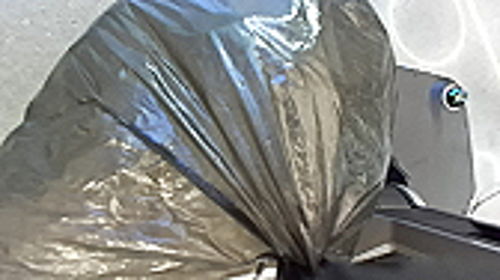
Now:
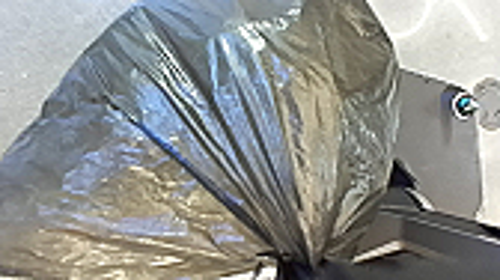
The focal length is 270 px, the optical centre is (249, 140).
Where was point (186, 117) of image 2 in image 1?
moved
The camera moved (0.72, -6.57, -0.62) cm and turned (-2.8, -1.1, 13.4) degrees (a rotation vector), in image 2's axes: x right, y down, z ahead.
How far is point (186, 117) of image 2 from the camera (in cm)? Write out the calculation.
In image 1: it moved, so can't triangulate
Depth: about 13.3 cm
